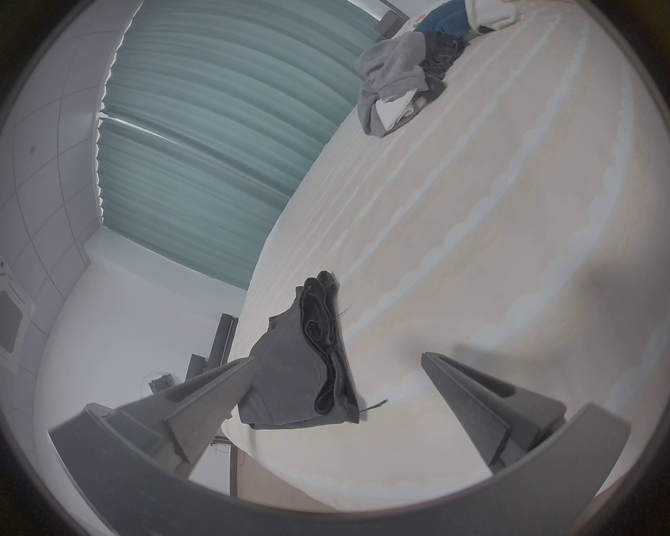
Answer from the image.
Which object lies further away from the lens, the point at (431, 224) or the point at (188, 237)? The point at (188, 237)
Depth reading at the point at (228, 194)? About 154.9 cm
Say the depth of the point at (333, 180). About 49.2 cm
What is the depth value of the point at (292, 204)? About 107.8 cm
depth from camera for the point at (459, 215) About 13.1 cm
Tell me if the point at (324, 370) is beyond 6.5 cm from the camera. Yes
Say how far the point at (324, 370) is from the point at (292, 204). About 107.4 cm
